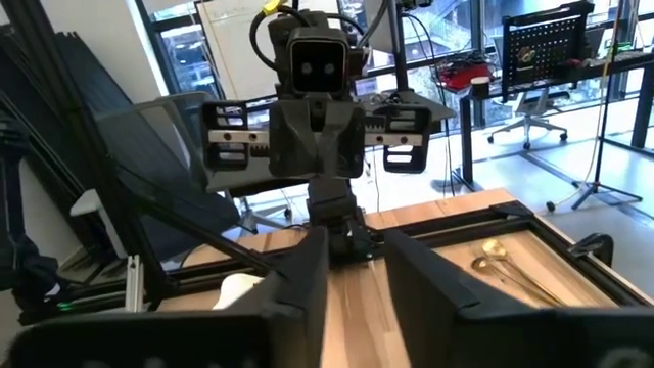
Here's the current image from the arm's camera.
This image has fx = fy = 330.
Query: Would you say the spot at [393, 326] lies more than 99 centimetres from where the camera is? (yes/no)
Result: no
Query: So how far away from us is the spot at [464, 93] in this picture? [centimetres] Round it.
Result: 229
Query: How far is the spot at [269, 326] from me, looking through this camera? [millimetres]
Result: 34
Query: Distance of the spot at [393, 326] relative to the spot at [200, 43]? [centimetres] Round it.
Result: 337
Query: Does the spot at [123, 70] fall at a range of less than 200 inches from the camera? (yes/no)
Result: yes
